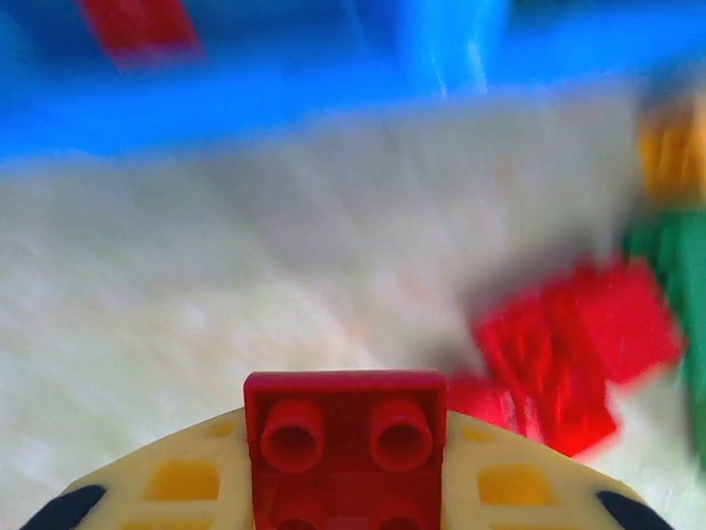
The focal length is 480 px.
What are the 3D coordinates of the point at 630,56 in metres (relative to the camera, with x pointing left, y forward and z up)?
(-0.090, 0.154, 0.067)

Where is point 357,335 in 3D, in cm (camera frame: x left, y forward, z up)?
(-0.2, 19.7, -2.9)

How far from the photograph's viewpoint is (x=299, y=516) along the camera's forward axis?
7.3 centimetres

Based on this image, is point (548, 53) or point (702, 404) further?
point (702, 404)

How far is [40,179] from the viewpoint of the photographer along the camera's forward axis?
179 millimetres

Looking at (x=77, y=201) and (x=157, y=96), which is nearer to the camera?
(x=157, y=96)

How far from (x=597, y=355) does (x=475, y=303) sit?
0.049 m

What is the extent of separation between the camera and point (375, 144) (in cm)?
19.6

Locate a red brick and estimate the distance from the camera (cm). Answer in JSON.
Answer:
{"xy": [343, 453], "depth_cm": 7.5}

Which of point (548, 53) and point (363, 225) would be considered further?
point (363, 225)

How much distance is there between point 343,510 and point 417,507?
12 mm

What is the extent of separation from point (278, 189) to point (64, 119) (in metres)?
0.080

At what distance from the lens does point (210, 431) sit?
8.1 centimetres

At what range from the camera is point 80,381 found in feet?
0.602

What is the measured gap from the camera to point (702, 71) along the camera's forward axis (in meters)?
0.199

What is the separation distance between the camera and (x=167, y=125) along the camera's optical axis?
0.484 ft

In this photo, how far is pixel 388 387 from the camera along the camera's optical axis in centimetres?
7.3

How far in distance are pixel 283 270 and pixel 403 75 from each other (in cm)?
8.9
